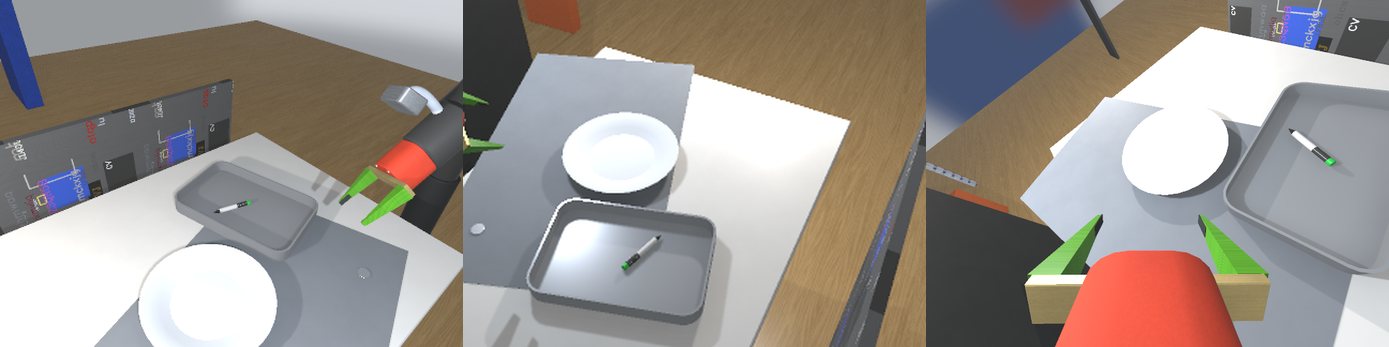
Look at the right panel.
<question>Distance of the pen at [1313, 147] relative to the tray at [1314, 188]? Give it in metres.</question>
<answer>approximately 0.067 metres</answer>
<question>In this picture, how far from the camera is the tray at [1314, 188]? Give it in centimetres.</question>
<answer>approximately 28.6 centimetres</answer>
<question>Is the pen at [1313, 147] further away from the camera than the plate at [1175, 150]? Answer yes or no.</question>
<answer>no</answer>
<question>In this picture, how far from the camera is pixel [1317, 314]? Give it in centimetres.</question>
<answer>approximately 22.5 centimetres</answer>
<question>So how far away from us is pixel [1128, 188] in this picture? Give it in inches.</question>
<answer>approximately 16.1 inches</answer>
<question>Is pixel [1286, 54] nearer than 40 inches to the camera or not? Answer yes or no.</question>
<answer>yes</answer>
